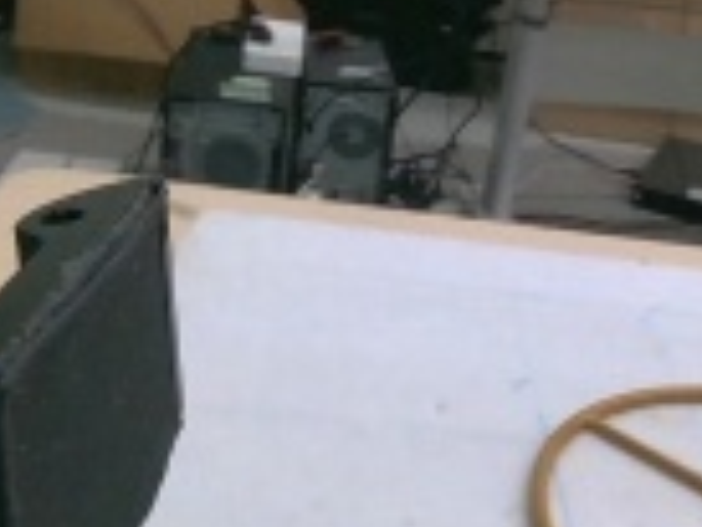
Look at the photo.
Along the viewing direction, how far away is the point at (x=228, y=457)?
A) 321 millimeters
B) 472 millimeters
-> A
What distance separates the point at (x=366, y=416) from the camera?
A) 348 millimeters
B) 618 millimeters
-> A
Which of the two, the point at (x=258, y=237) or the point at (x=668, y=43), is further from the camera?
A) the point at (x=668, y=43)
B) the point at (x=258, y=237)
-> A
